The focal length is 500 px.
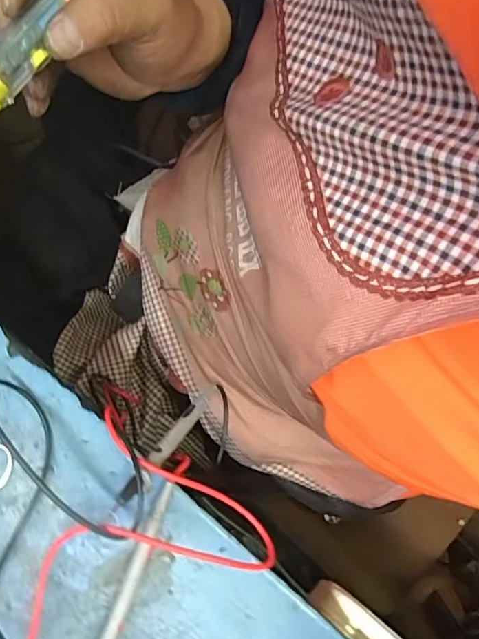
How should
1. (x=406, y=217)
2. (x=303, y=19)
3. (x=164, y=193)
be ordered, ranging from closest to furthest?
(x=406, y=217) → (x=303, y=19) → (x=164, y=193)

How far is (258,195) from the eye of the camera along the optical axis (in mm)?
269

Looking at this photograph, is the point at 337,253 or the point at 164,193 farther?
the point at 164,193

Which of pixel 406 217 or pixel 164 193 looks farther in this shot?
pixel 164 193

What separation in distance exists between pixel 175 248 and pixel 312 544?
0.49 m

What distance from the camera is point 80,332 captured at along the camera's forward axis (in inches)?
19.43

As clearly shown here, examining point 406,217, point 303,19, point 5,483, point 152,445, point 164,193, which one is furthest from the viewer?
point 152,445

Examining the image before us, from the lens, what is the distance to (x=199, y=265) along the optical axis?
358 mm

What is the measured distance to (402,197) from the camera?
0.721ft

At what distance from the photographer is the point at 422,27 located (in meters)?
0.19

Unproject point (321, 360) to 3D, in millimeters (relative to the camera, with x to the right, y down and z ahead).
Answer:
(35, 19, 255)

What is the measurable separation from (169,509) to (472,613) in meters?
1.06

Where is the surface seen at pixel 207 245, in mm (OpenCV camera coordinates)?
(-28, -53, 349)

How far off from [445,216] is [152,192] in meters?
0.28

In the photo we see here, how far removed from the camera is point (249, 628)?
31.4 centimetres

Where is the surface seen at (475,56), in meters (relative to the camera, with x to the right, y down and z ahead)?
(0.072, -0.085, 0.172)

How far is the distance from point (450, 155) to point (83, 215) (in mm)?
419

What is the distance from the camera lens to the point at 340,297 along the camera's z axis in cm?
24.0

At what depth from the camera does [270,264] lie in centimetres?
27.4

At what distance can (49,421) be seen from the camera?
0.31m

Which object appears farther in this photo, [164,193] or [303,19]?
[164,193]

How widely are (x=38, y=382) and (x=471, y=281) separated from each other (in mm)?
252

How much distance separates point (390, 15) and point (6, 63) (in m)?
0.17
